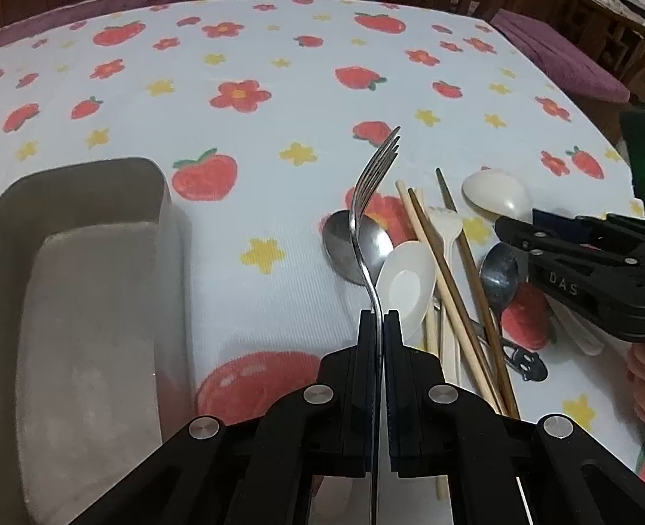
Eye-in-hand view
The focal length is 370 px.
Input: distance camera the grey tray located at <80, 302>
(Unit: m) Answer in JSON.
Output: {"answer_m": 0.188}
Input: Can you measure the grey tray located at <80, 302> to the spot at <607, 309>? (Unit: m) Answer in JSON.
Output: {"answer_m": 0.283}
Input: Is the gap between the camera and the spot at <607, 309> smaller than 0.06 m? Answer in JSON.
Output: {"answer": false}
